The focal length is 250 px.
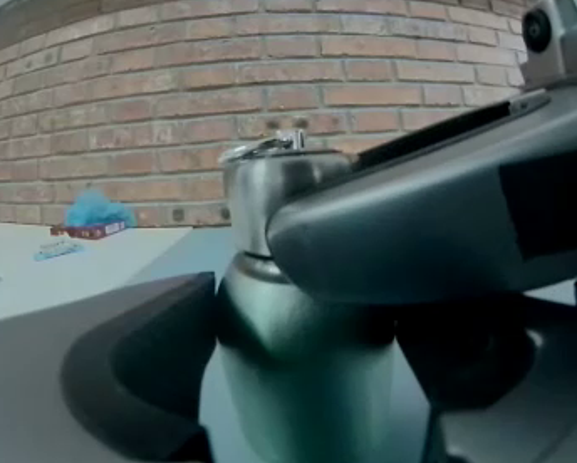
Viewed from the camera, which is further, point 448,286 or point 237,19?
point 237,19

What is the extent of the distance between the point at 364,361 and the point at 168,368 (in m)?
0.076

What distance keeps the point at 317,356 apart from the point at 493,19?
2.853ft

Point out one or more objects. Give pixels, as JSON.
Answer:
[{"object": "green metal bottle", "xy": [304, 400]}]

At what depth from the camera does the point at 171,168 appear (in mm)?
497

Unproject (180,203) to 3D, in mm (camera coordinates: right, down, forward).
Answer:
(-228, -51, 518)

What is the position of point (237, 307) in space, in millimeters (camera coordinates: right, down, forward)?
(-21, 33, 109)

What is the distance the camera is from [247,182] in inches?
3.79

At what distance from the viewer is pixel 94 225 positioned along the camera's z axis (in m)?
0.451

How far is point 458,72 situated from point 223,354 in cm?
69.4

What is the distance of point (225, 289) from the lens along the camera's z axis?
0.113 m

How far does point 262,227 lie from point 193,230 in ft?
1.498

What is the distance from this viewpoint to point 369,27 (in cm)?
41.7

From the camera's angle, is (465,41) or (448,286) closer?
(448,286)

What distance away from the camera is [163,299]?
92mm

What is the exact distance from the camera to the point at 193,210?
523 mm

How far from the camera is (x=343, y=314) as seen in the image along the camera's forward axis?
0.100 m

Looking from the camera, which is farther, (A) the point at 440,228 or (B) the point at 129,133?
(B) the point at 129,133
